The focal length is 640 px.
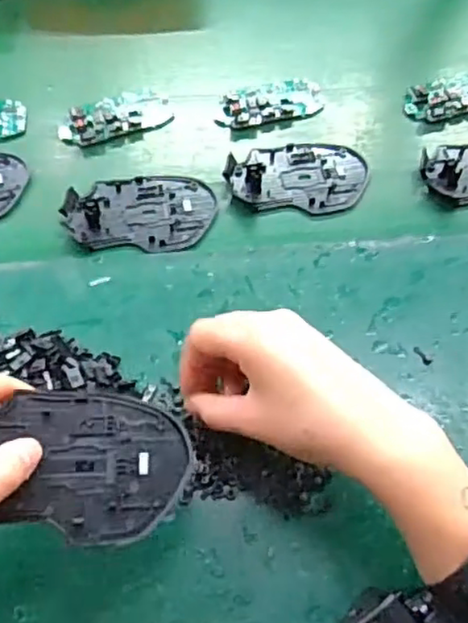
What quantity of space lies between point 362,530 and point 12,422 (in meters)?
0.21

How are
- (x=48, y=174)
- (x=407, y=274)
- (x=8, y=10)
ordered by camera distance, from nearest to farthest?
(x=407, y=274) < (x=48, y=174) < (x=8, y=10)

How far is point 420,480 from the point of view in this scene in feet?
1.02

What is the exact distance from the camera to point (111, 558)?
1.207ft

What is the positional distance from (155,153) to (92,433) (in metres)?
0.28

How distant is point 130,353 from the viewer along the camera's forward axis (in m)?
0.43

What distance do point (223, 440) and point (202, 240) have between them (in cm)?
15.9

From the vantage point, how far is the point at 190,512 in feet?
1.25

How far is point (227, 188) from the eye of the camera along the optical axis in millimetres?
515

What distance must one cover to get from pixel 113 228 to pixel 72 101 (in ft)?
0.49

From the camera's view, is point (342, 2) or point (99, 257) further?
point (342, 2)

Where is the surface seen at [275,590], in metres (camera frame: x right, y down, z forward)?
(0.023, 0.154, 0.363)

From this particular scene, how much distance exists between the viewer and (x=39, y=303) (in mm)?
446

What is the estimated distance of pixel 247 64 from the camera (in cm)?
58.7

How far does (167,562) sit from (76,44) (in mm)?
474

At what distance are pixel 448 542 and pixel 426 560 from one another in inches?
0.66

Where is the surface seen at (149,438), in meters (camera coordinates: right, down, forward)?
(-0.045, 0.066, 0.341)

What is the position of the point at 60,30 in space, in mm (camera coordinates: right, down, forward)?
(-169, -275, 614)

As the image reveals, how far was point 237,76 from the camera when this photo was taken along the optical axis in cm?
58.0

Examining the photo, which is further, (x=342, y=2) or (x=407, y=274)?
(x=342, y=2)

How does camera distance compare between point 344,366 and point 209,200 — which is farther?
point 209,200

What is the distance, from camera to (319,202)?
50.9 centimetres

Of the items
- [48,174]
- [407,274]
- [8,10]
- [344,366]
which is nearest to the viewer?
[344,366]
